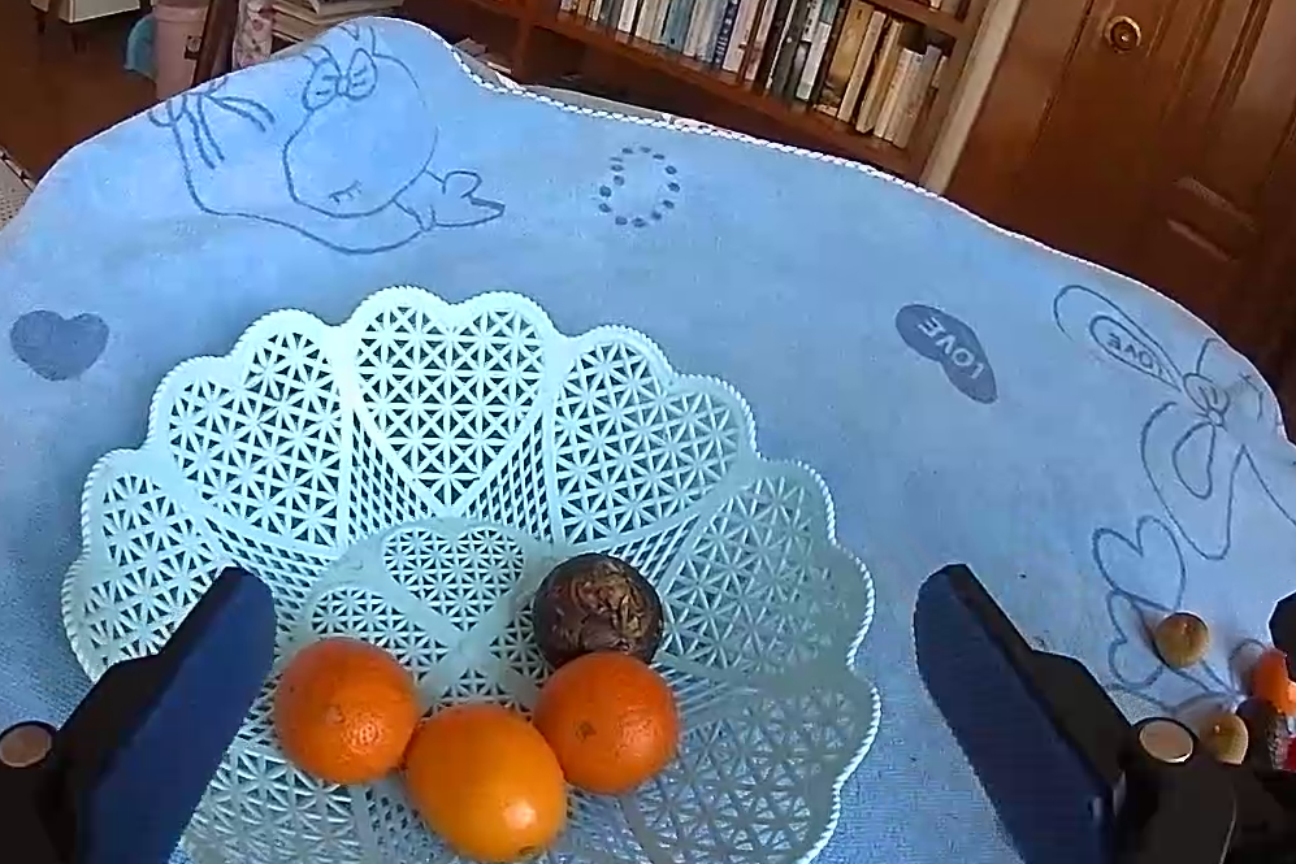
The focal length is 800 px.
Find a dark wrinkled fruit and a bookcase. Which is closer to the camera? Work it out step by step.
Dark wrinkled fruit: at (593, 600), depth ≈ 22.7 cm
Bookcase: at (534, 20), depth ≈ 153.8 cm
Compare the depths: 22.7 < 153.8
Closer: dark wrinkled fruit
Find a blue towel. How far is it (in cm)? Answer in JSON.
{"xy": [989, 400], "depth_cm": 40.2}
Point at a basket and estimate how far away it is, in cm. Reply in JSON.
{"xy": [404, 465], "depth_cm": 26.9}
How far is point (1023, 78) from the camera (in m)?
1.28
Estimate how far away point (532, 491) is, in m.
0.28
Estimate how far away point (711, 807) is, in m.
0.18
